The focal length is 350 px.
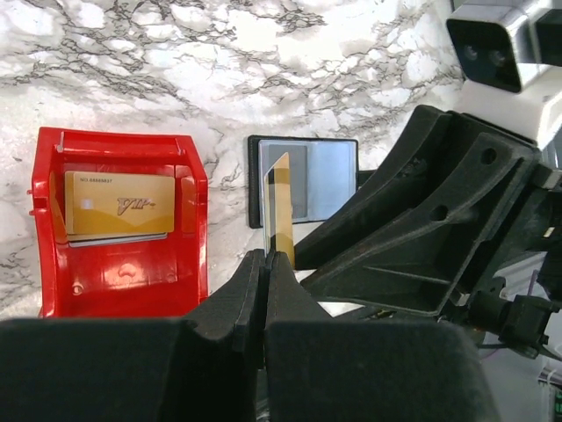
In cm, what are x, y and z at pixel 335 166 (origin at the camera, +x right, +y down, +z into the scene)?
(6.5, -6.1, 43.4)

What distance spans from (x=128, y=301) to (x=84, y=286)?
43 mm

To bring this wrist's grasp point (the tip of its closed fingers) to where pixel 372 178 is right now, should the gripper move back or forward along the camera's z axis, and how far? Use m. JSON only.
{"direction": "forward", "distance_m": 0.052}

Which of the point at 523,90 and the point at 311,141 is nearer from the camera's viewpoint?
the point at 523,90

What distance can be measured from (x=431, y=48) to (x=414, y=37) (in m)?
0.039

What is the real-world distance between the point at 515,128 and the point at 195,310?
0.173 meters

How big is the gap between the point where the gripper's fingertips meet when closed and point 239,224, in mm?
245

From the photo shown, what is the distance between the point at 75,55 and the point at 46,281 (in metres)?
0.196

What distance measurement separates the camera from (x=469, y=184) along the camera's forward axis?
0.158 m

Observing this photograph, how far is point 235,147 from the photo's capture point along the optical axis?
0.379 meters

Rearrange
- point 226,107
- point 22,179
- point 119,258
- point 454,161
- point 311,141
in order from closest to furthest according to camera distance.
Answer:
point 454,161
point 22,179
point 119,258
point 226,107
point 311,141

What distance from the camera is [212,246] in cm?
37.7

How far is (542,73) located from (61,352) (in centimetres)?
20.4

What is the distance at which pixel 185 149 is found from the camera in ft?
1.006

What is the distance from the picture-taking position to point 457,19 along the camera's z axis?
6.62 inches

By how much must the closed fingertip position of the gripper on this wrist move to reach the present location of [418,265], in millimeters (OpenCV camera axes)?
(80, 9, 39)

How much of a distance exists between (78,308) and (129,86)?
0.213 m

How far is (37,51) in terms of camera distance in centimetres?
28.6

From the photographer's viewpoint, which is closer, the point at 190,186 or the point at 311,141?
the point at 190,186

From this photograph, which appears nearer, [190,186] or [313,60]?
[190,186]

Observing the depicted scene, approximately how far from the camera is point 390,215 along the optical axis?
0.204 meters

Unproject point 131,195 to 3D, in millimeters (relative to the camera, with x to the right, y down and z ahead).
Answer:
(-141, -18, 317)

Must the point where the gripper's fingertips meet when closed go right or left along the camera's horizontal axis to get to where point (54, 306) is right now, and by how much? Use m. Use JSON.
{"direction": "left", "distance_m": 0.158}

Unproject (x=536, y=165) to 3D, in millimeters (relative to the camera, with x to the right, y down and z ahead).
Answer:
(115, -23, 155)

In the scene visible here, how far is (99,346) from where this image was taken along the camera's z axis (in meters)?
0.032

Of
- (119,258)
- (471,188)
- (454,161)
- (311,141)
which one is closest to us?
(471,188)

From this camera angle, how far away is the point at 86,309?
0.322 meters
